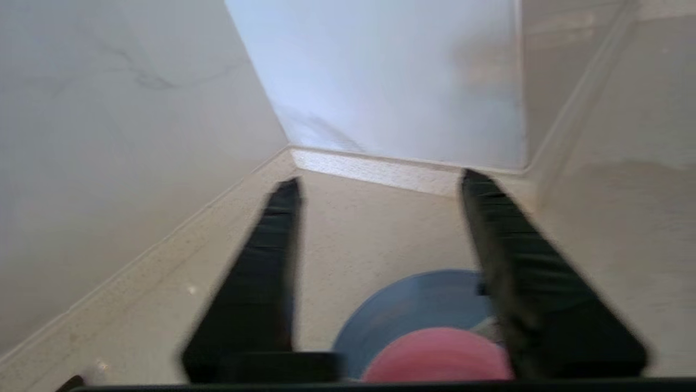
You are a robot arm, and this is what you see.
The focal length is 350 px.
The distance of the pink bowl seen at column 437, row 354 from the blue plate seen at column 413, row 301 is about nine centimetres.
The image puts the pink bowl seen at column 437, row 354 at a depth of twenty-five centimetres.
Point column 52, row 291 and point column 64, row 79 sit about twenty-eight centimetres from each other.
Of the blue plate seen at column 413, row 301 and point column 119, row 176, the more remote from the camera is point column 119, row 176.
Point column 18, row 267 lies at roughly forty-five centimetres from the camera.
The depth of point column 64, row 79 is forty-five centimetres.
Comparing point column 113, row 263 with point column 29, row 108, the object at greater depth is point column 113, row 263.
